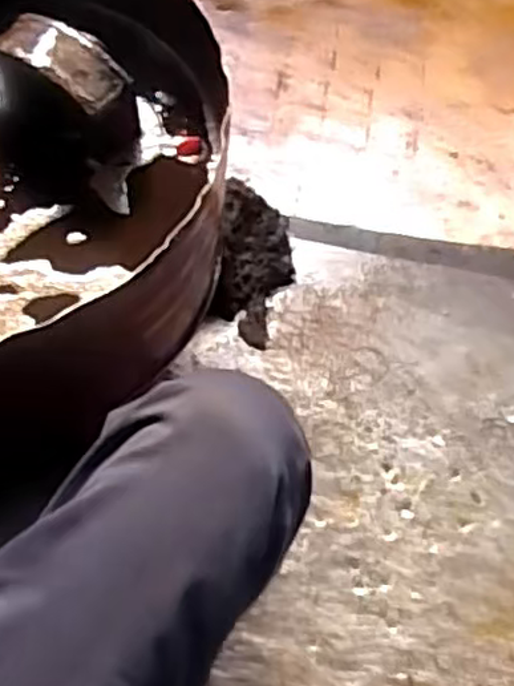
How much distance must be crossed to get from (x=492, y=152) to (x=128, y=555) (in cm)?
110.0

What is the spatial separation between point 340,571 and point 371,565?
38 mm

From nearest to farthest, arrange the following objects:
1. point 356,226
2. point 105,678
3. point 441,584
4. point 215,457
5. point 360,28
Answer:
1. point 105,678
2. point 215,457
3. point 441,584
4. point 356,226
5. point 360,28

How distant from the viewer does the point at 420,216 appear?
1.290 m

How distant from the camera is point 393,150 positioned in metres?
1.357

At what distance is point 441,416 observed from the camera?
1.085m

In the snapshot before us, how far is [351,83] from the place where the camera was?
4.788ft

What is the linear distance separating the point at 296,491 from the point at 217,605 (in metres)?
0.089

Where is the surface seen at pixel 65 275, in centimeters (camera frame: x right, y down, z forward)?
(-18.9, -6.5, 80.9)

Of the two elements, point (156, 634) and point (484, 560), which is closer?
point (156, 634)

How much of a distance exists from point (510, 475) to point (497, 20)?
0.917 meters

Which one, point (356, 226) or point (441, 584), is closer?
point (441, 584)

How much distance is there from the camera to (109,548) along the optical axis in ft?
1.564

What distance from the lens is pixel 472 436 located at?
1.075m

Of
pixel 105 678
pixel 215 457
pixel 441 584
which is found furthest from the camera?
pixel 441 584

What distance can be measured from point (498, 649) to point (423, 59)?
990 millimetres

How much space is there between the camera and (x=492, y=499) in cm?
105.4

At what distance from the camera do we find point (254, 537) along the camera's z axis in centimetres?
48.4

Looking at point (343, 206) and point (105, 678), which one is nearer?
point (105, 678)

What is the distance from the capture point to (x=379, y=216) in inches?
50.07

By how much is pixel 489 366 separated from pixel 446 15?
768 millimetres

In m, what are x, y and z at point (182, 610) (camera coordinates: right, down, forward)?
(-0.042, 0.151, 0.461)

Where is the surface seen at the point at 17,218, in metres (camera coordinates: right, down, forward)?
(-0.247, -0.126, 0.843)
